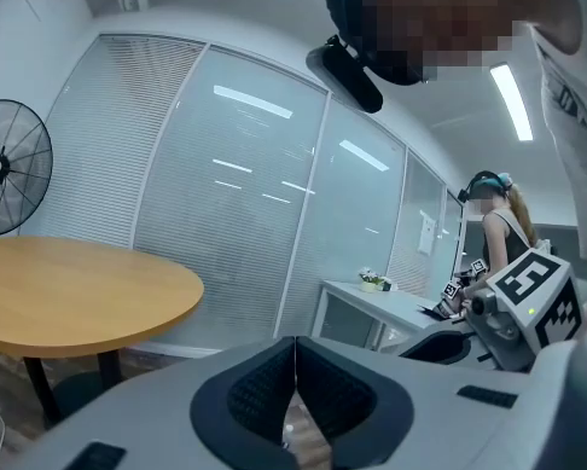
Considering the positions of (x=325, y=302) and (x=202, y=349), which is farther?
(x=325, y=302)

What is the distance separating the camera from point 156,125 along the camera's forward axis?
941 mm

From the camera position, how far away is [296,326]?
1370mm

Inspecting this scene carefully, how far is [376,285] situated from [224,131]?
1543mm

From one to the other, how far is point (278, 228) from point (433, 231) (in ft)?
6.945

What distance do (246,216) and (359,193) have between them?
0.987 m

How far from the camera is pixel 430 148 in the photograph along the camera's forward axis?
6.820 feet

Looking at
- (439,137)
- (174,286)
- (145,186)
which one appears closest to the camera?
(174,286)

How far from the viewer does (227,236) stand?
3.810ft

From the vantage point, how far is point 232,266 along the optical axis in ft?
3.858

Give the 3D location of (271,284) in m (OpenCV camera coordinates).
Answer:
(-0.163, 0.358, 1.281)

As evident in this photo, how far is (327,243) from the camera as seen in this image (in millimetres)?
1445

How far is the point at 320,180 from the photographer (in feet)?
4.594

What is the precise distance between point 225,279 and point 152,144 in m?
1.014

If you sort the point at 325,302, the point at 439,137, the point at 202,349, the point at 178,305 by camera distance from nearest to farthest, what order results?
1. the point at 178,305
2. the point at 202,349
3. the point at 325,302
4. the point at 439,137

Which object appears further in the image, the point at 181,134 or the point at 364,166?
the point at 364,166

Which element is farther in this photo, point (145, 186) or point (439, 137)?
point (439, 137)

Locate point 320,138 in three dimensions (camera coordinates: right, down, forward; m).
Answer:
(0.216, -0.782, 1.387)

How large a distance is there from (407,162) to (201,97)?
82.05 inches

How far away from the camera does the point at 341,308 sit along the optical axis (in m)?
1.528

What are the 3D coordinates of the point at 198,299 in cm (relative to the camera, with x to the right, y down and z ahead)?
(-29.9, 19.8, 51.4)

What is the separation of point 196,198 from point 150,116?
66.8 centimetres

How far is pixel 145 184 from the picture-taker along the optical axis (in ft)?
3.095
